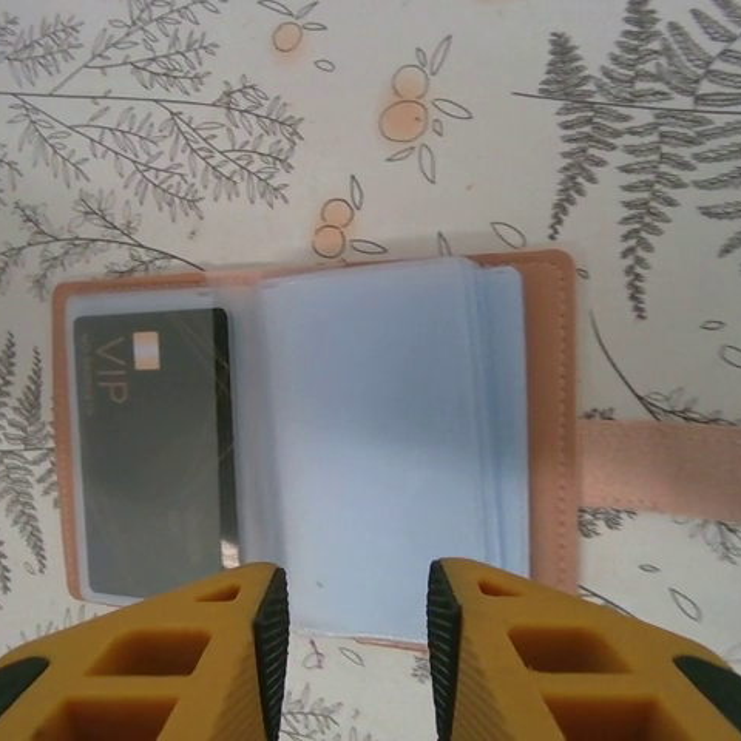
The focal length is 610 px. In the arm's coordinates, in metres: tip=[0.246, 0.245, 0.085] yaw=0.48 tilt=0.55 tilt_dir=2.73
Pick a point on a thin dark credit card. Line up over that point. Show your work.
Thin dark credit card: at (153, 371)
Where the gripper would land: (445, 498)
Error right in the picture ≈ -0.087 m
Error up in the picture ≈ 0.030 m
Picture right, in the arm's axes = (cos(yaw), sin(yaw)) = (cos(0.48), sin(0.48)) = (0.887, 0.462)
Picture up, in the arm's axes = (-sin(yaw), cos(yaw)) = (-0.462, 0.887)
Move = error right × picture right + error up × picture up = -0.087 × (0.887, 0.462) + 0.030 × (-0.462, 0.887) = (-0.091, -0.014) m
Target = tip + move = (0.246, 0.245) + (-0.091, -0.014) = (0.155, 0.231) m
Distance to move = √((-0.091)² + (-0.014)²) = 0.092 m
Lined up before moving (within 0.02 m)? 0.092 ≥ 0.02, so no
